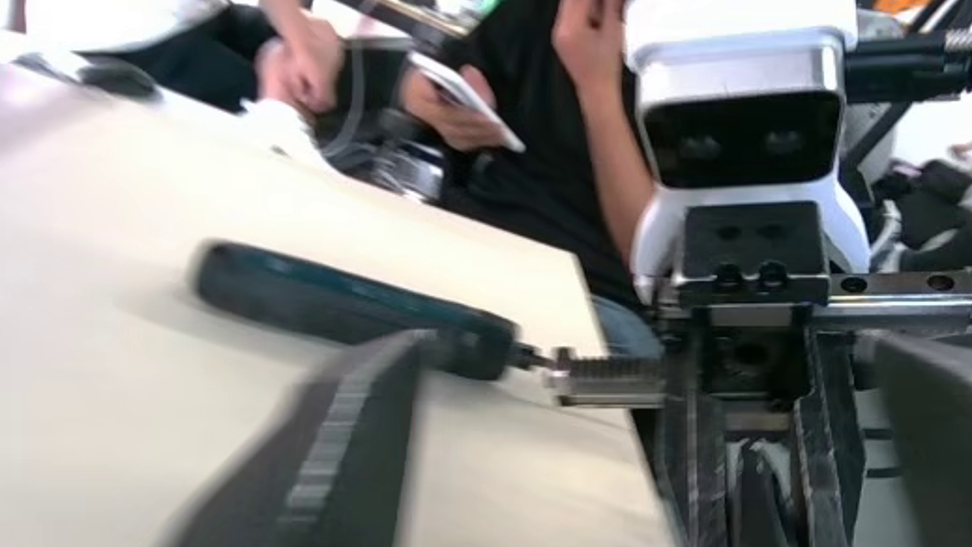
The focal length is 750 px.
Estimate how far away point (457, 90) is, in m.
1.010
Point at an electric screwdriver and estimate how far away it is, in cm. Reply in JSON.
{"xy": [351, 295], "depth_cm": 38.9}
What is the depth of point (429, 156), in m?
1.097
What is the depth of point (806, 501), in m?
0.165
